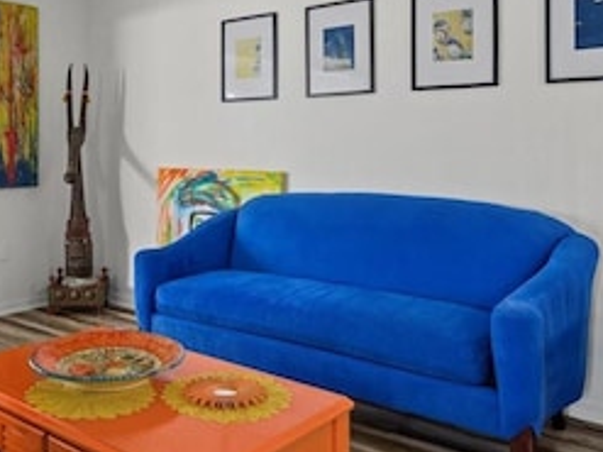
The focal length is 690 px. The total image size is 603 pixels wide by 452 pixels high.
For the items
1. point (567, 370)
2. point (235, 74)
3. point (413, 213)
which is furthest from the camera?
point (235, 74)

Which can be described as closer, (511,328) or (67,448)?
(67,448)

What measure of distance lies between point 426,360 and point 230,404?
0.97m

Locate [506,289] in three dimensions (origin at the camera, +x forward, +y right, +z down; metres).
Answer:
(3.22, 0.84, 0.25)

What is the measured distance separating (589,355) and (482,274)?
23.5 inches

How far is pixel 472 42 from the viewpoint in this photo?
353cm

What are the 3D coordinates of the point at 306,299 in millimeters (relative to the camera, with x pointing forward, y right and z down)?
(3187, -3, 312)

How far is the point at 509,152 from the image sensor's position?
3511mm

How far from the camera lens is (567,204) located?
3.40m

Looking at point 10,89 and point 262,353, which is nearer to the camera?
point 262,353

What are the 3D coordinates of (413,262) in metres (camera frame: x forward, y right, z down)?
(3.44, 0.50, 0.15)

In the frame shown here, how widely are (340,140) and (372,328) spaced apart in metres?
1.38

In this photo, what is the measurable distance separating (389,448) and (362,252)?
93 cm

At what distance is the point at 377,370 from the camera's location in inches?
117

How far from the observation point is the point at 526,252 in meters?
3.22

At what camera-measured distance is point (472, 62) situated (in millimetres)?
3544

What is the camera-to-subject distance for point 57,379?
83.6 inches

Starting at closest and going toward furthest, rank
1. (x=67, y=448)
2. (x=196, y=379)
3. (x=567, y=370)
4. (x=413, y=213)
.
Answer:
1. (x=67, y=448)
2. (x=196, y=379)
3. (x=567, y=370)
4. (x=413, y=213)

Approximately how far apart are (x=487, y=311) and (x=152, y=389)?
149cm

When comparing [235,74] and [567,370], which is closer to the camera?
[567,370]

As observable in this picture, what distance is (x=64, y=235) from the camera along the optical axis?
16.5 ft

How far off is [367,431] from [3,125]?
314 cm

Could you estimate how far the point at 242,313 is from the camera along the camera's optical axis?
3265mm
